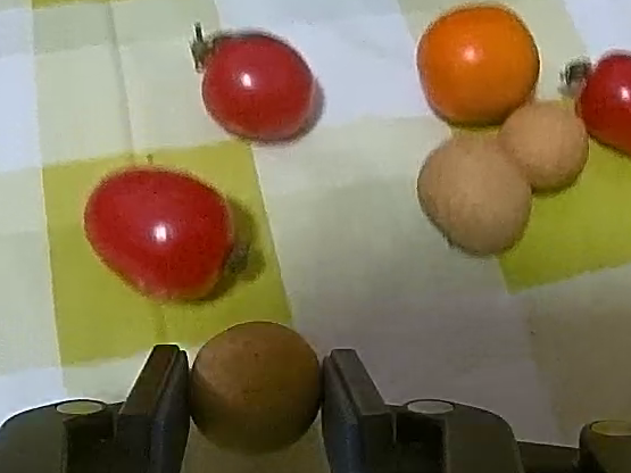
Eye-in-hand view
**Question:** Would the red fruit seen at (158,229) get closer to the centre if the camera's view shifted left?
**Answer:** yes

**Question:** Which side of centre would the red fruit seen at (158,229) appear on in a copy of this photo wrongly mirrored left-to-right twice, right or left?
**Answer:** left

